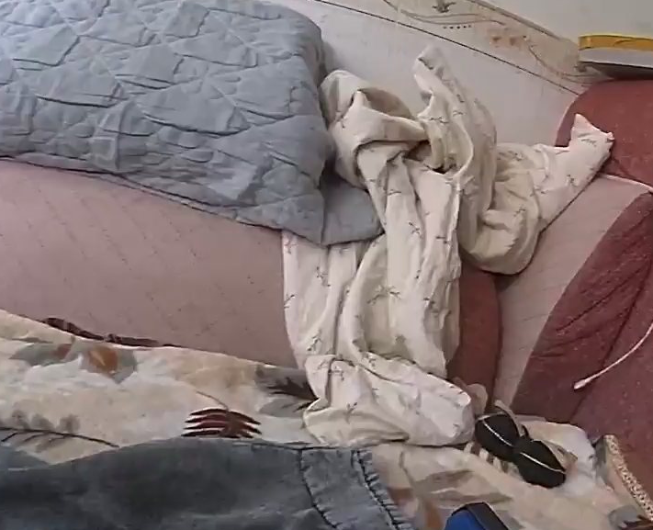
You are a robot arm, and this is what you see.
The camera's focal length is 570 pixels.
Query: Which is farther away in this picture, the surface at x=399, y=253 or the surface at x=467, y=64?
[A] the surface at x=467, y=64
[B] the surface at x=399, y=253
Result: A
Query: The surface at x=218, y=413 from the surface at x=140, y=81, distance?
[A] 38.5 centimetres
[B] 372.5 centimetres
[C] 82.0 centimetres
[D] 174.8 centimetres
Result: A
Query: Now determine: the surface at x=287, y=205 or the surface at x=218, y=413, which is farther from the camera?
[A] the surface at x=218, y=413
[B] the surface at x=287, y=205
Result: B
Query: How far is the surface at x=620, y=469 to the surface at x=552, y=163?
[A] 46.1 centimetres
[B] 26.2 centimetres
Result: A
